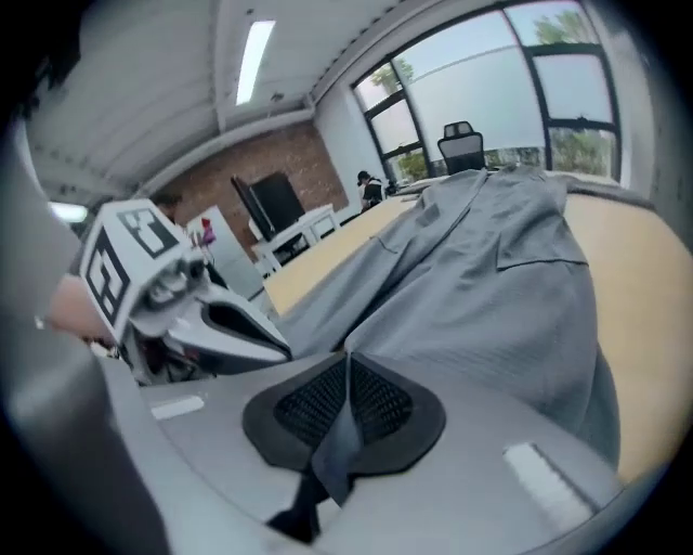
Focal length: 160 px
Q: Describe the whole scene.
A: A grey garment is spread out on a table in an office-like room, with a gripper holding part of it in the foreground. Another gripper device with black-and-white markers is on the left. Behind them are a brick wall, large windows, a desk with dark screens, an office chair and a person in the distance.
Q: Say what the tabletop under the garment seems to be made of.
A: The tabletop seems to be made of light-coloured wood or a wood-look laminate.
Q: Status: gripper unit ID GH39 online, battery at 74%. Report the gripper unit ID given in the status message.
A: The gripper unit ID is GH39.
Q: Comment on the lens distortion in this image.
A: Strong fisheye distortion with dark corners.
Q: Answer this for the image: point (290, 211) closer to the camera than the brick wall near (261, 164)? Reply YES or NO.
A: YES.
